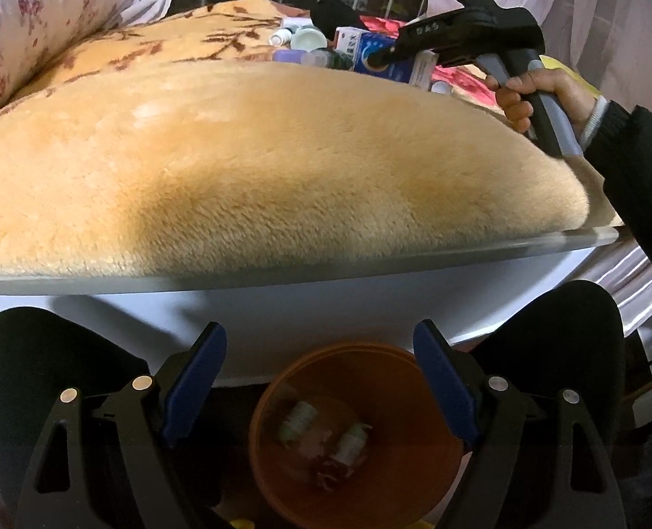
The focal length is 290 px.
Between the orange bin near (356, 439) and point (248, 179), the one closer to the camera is point (248, 179).
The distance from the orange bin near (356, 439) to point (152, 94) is 0.538 meters.
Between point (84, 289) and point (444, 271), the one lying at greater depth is point (444, 271).
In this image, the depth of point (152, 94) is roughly 0.118 meters.
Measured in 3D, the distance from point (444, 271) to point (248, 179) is 0.192 meters.
